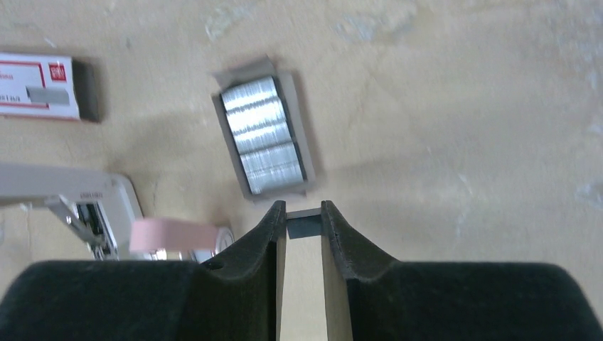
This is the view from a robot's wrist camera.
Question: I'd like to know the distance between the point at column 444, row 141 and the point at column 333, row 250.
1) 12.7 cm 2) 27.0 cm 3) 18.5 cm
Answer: 1) 12.7 cm

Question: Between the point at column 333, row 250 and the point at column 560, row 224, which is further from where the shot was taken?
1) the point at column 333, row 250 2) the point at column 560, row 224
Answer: 2) the point at column 560, row 224

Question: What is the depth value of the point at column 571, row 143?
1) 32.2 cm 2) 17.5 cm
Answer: 2) 17.5 cm

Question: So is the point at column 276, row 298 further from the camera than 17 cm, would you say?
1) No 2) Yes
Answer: 1) No

